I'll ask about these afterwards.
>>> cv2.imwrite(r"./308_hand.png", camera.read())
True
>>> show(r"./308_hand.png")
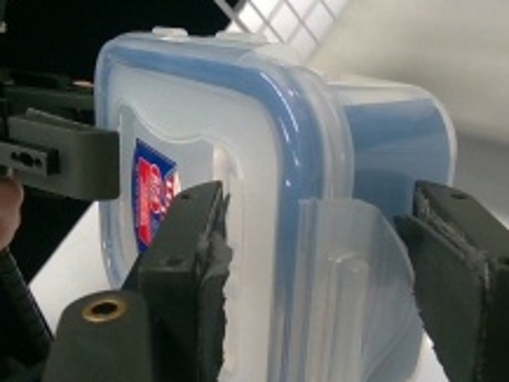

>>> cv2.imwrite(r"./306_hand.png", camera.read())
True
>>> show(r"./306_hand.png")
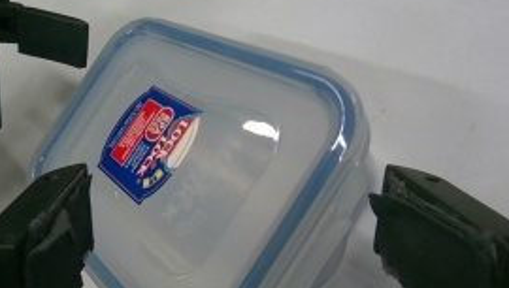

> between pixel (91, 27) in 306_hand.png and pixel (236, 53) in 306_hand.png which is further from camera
Pixel (91, 27) in 306_hand.png.
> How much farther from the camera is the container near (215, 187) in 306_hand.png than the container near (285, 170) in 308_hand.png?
0.034 meters.
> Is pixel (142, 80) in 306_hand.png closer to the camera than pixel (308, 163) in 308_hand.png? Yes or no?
No.
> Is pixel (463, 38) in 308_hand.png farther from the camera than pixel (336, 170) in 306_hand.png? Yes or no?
Yes.
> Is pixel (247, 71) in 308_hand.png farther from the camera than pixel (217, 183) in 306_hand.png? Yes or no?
No.
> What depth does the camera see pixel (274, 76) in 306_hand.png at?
0.127 meters.
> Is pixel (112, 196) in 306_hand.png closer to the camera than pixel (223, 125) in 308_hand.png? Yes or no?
No.
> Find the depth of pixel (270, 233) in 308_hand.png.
0.088 meters.
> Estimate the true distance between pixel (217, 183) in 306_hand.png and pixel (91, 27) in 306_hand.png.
0.220 meters.
